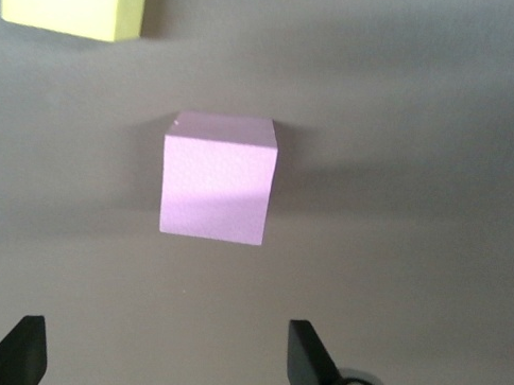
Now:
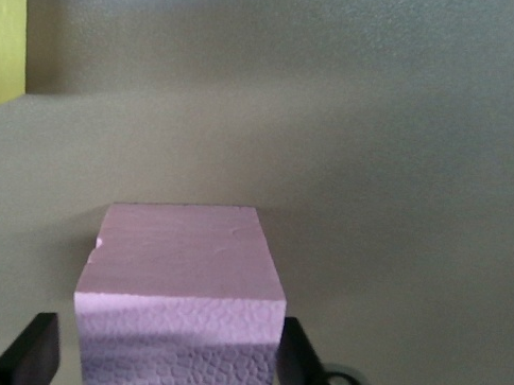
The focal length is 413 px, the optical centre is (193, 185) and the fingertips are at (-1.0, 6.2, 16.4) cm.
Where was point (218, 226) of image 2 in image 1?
[246, 123]
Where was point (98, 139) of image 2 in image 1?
[178, 69]
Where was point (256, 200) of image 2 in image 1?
[272, 115]
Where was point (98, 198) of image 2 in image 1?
[174, 106]
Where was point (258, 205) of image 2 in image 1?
[273, 118]
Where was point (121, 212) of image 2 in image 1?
[189, 113]
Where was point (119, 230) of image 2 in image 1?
[188, 120]
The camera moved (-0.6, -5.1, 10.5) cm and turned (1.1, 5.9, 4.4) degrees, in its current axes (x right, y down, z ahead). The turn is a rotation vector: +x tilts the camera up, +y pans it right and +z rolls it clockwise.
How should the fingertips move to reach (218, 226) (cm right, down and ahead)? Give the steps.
Same point in image 1: (246, 123)
Lens distortion: small
Corrected for the turn = (246, 123) rotated by (-1.1, -5.9, -4.4) degrees = (199, 129)
Parallax in y = 129 - 226 = -97 px
Pixels from centre = 129 - 185 = -56 px
Depth = (focal length * move down - pixels from centre * move ahead) / parallax = (413 * (-5.1) - (-56) * 10.5) / (-97) = (-2106.3 - (-588)) / (-97) = -1518.3 / (-97) = 15.7 cm
Right of the camera = (x - centre x) * depth / focal length = (218 - 193) * 15.7 / 413 = 1.0 cm
Down from the camera = (y - centre y) * depth / focal length = (226 - 185) * 15.7 / 413 = 1.6 cm
Offset = (right, down, depth) - fingertips = (1.0, 1.6, 15.7) - (-1.0, 6.2, 16.4) = (2.0, -4.6, -0.7) cm
Between the fingers? no
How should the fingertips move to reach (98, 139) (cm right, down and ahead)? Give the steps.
Same point in image 1: (178, 69)
Lens distortion: small
Corrected for the turn = (178, 69) rotated by (-1.1, -5.9, -4.4) degrees = (127, 80)
Parallax in y = 80 - 139 = -59 px
Pixels from centre = 80 - 185 = -105 px
Depth = (focal length * move down - pixels from centre * move ahead) / parallax = (413 * (-5.1) - (-105) * 10.5) / (-59) = (-2106.3 - (-1102.5)) / (-59) = -1003.8 / (-59) = 17.0 cm
Right of the camera = (x - centre x) * depth / focal length = (98 - 193) * 17.0 / 413 = -3.9 cm
Down from the camera = (y - centre y) * depth / focal length = (139 - 185) * 17.0 / 413 = -1.9 cm
Offset = (right, down, depth) - fingertips = (-3.9, -1.9, 17.0) - (-1.0, 6.2, 16.4) = (-2.9, -8.1, 0.6) cm
Between the fingers? no
